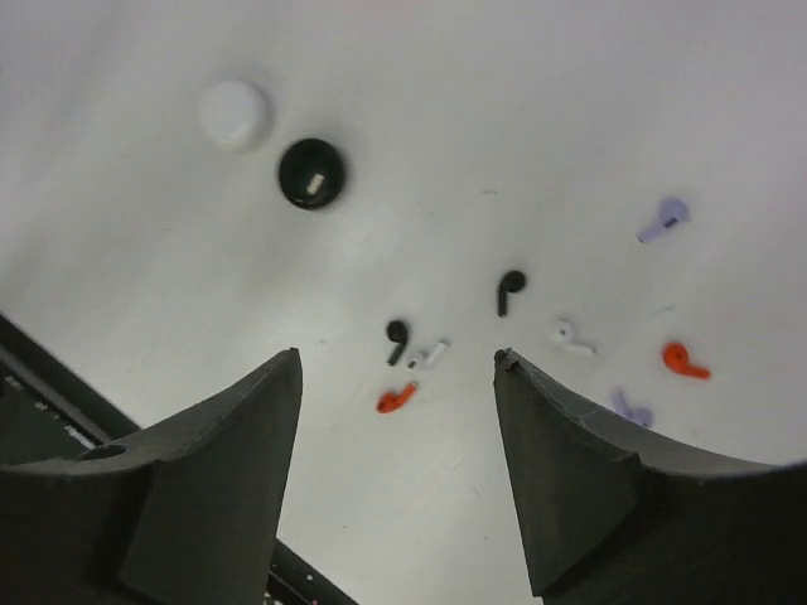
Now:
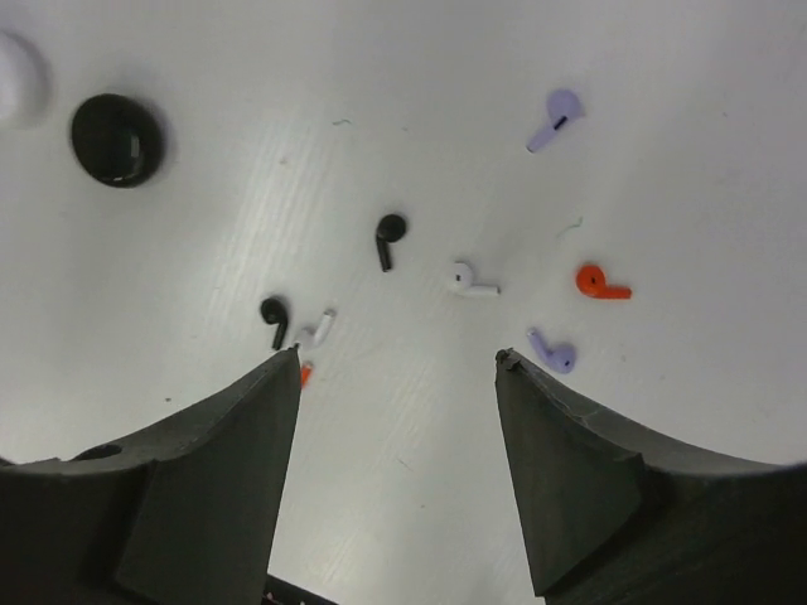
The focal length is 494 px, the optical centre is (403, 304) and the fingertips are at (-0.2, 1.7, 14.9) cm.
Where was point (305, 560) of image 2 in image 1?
[364, 571]
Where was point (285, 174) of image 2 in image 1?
[433, 223]
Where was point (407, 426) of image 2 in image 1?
[488, 457]
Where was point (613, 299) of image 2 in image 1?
[693, 377]
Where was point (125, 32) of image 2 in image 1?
[339, 97]
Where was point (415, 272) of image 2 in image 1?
[525, 322]
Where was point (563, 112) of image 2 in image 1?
[673, 215]
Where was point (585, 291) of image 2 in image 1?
[669, 365]
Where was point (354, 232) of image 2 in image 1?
[481, 279]
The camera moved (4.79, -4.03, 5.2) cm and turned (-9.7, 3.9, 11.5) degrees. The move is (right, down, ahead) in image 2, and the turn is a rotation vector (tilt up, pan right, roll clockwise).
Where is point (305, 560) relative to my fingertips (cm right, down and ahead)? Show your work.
In image 1: (364, 571)
Lens distortion: small
Without the rotation = (364, 571) rotated by (9.7, -3.9, -11.5) degrees = (377, 478)
Disparity in y = 478 - 560 = -82 px
Pixels from centre = 478 - 304 = 174 px
Depth = (focal length * move down - pixels from centre * move ahead) / disparity = (494 * (-4.03) - 174 * 5.2) / (-82) = (-1990.82 - 904.8) / (-82) = -2895.62 / (-82) = 35.3 cm
Right of the camera: about -7.1 cm
Down from the camera: about 18.5 cm
From the fingertips = (right, down, depth) - fingertips = (-7.1, 18.5, 35.3) - (-0.2, 1.7, 14.9) = (-6.9, 16.8, 20.4) cm
Would closing now pinch that exact spot? no
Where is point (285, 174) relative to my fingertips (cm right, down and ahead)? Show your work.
In image 1: (433, 223)
Lens distortion: small
Without the rotation = (433, 223) rotated by (9.7, -3.9, -11.5) degrees = (374, 133)
Disparity in x = 374 - 285 = 89 px
Pixels from centre = 374 - 403 = -29 px
Depth = (focal length * move right - pixels from centre * move ahead) / disparity = (494 * 4.79 - (-29) * 5.2) / 89 = (2366.26 - (-150.8)) / 89 = 2517.06 / 89 = 28.3 cm
Right of the camera = (x - centre x) * depth / focal length = (285 - 403) * 28.3 / 494 = -6.8 cm
Down from the camera = (y - centre y) * depth / focal length = (174 - 304) * 28.3 / 494 = -7.4 cm
From the fingertips = (right, down, depth) - fingertips = (-6.8, -7.4, 28.3) - (-0.2, 1.7, 14.9) = (-6.6, -9.1, 13.4) cm
Would closing now pinch that exact spot? no
